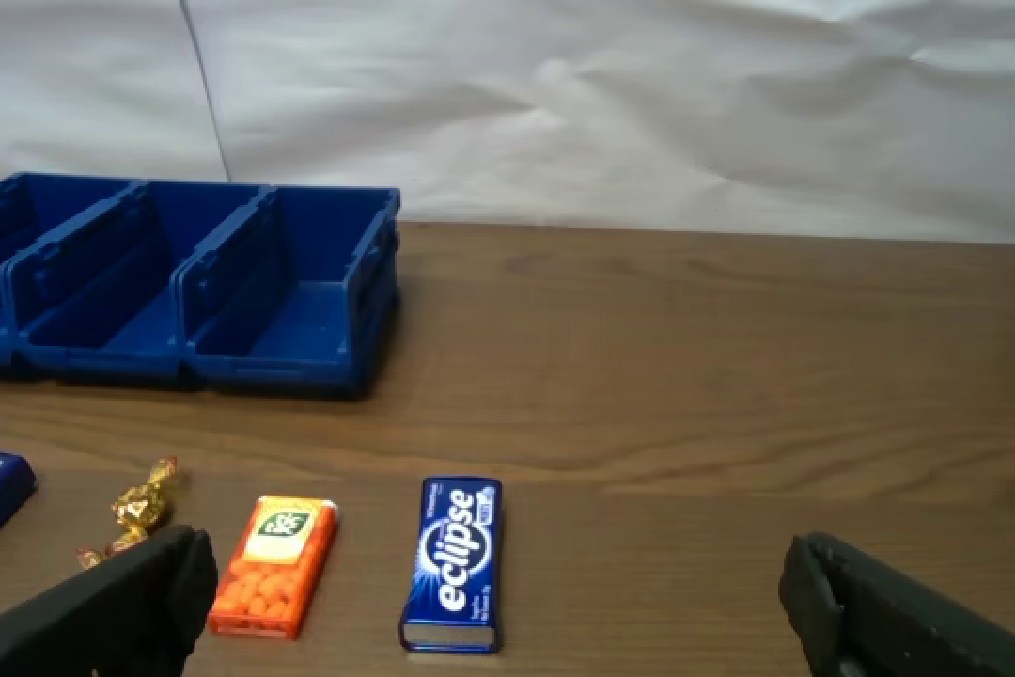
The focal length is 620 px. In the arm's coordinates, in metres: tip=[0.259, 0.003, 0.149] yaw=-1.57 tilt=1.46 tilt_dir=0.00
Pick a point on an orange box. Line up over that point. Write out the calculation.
Orange box: pixel (273, 559)
Where the gripper would land: below the picture
Gap right in the picture ≈ -0.100 m
Gap up in the picture ≈ 0.100 m
Picture right, in the arm's axes = (cos(yaw), sin(yaw)) = (cos(-1.57), sin(-1.57)) = (0.001, -1.000)
Picture up, in the arm's axes = (-sin(yaw), cos(yaw)) = (1.000, 0.001)
Move = gap right × picture right + gap up × picture up = -0.100 × (0.001, -1.000) + 0.100 × (1.000, 0.001) = (0.100, 0.100) m
New position = tip + move = (0.259, 0.003) + (0.100, 0.100) = (0.359, 0.103) m
Length of the move = √(0.100² + 0.100²) = 0.141 m
Lined up before the move (within 0.02 m)? 0.141 ≥ 0.02, so no
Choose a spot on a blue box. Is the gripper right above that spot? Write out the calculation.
Blue box: pixel (452, 587)
Where the gripper would land: below the picture
Gap right in the picture ≈ -0.020 m
Gap up in the picture ≈ 0.085 m
Picture right, in the arm's axes = (cos(yaw), sin(yaw)) = (cos(-1.57), sin(-1.57)) = (0.001, -1.000)
Picture up, in the arm's axes = (-sin(yaw), cos(yaw)) = (1.000, 0.001)
Move = gap right × picture right + gap up × picture up = -0.020 × (0.001, -1.000) + 0.085 × (1.000, 0.001) = (0.085, 0.020) m
New position = tip + move = (0.259, 0.003) + (0.085, 0.020) = (0.344, 0.023) m
Length of the move = √(0.085² + 0.020²) = 0.087 m
Lined up (within 0.02 m)? 0.087 ≥ 0.02, so no
